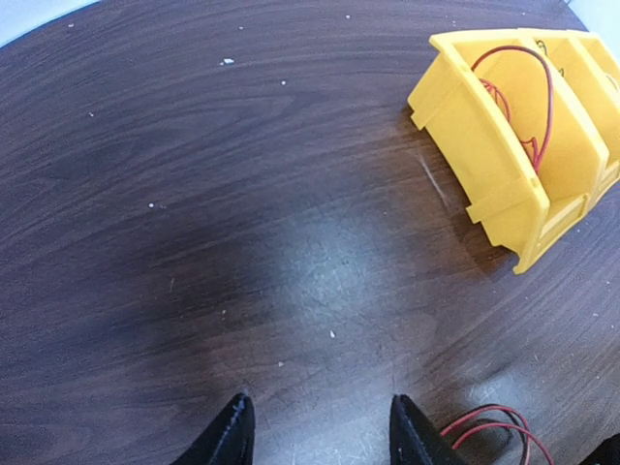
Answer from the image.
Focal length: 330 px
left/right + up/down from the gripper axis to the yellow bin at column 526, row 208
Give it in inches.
5.3 inches to the right, 1.2 inches up

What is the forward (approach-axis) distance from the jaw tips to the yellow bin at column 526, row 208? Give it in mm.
around 114 millimeters

